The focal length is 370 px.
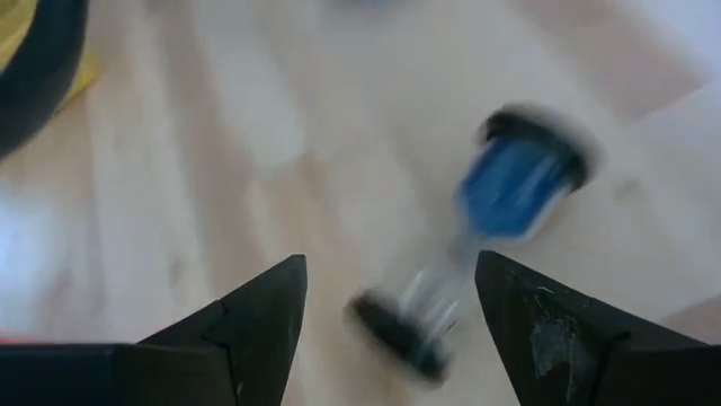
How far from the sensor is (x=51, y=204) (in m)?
0.26

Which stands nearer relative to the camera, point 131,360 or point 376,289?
point 131,360

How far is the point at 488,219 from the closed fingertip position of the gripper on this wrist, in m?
0.05

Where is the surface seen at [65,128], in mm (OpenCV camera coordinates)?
(-234, -62, 285)

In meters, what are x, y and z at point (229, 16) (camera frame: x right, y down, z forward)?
(-0.098, -0.139, 0.265)

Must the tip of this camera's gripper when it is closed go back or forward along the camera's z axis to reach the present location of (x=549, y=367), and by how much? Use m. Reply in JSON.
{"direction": "back", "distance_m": 0.037}

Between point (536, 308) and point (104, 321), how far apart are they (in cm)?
24.1

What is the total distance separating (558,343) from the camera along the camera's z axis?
7.0 centimetres

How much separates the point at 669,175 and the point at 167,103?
0.963ft

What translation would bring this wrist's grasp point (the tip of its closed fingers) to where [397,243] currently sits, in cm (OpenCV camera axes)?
(0.6, -0.2, 6.7)

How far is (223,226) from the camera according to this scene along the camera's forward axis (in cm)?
21.0

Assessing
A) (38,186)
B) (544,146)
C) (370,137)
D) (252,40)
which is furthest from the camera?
(38,186)

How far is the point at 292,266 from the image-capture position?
0.09 metres

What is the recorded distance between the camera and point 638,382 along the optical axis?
5.2 cm

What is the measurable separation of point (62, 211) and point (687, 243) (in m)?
0.36

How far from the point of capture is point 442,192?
17.7 cm

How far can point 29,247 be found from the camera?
0.26 meters

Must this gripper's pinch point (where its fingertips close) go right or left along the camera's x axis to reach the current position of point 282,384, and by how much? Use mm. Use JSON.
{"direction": "left", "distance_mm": 29}

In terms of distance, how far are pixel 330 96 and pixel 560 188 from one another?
0.14m

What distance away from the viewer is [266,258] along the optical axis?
19.5 centimetres

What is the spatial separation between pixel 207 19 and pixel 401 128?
0.18 metres

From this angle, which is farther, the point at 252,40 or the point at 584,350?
the point at 252,40

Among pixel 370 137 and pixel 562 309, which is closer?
pixel 562 309

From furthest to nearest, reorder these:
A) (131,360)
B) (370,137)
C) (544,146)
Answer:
(370,137)
(544,146)
(131,360)

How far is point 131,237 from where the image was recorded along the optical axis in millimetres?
229

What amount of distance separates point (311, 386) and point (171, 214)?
135mm

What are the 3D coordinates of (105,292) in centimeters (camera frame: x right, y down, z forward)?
(-15.8, 5.3, 22.2)
